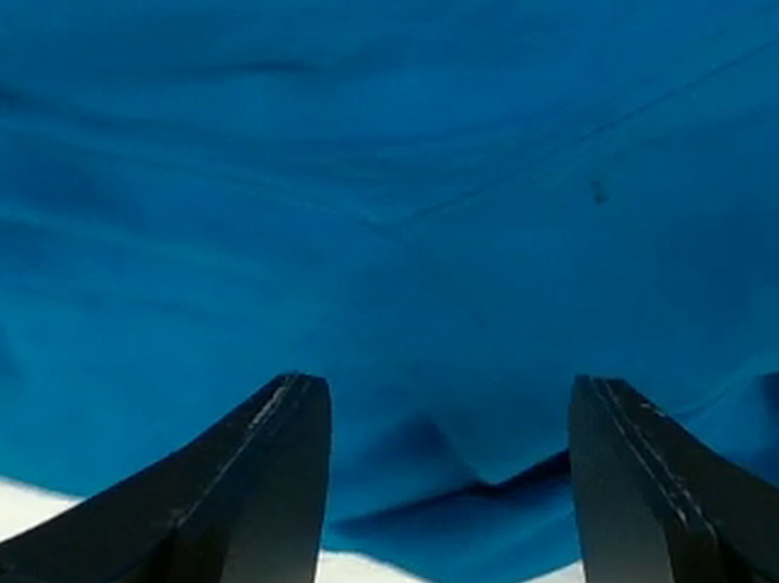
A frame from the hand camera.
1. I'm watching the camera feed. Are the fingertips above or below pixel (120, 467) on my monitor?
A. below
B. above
B.
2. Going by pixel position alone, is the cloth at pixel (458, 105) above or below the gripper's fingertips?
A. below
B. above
B.
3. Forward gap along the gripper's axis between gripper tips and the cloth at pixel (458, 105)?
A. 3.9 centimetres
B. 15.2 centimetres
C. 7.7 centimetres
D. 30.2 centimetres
A.
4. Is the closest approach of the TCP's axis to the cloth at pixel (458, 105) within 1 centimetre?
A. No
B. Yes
A.
